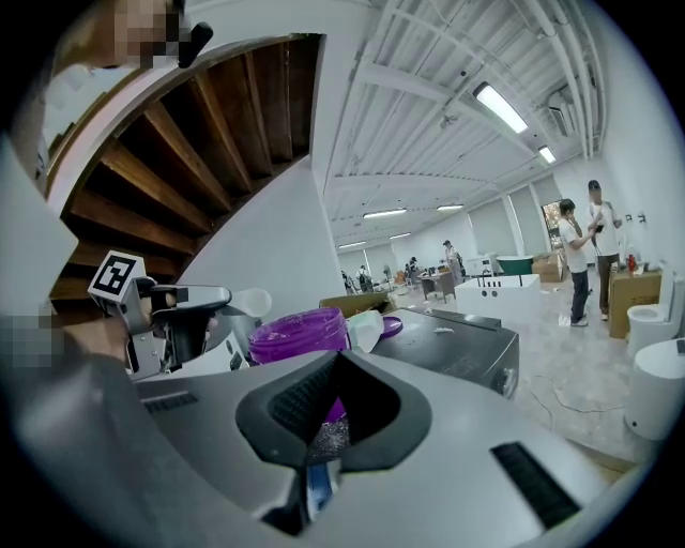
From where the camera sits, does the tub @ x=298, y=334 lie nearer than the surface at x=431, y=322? yes
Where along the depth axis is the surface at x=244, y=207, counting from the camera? About 139.9cm.
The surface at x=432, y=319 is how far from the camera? That's 50.2cm.
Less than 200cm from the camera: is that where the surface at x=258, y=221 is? yes
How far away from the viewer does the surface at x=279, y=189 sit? Depth: 151.8cm.
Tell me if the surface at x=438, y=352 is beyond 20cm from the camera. yes
